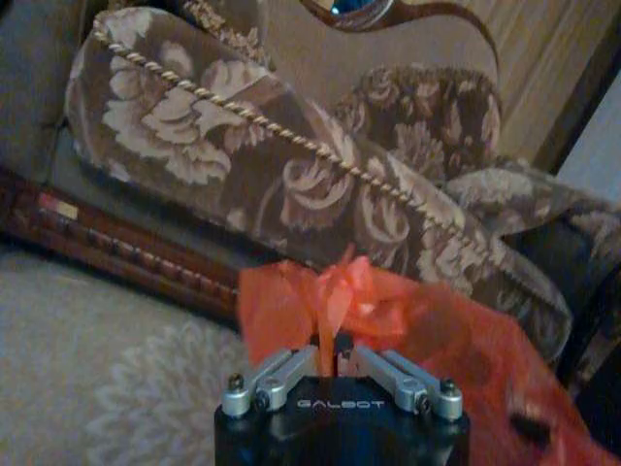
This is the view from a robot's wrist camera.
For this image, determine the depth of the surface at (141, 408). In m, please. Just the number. 0.542
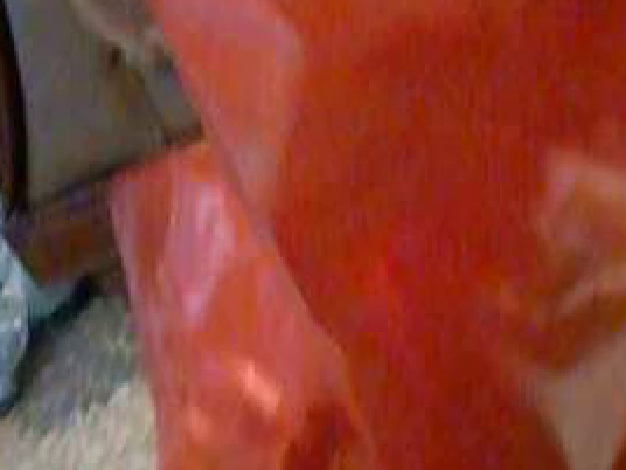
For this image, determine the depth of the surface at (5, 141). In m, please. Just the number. 0.896
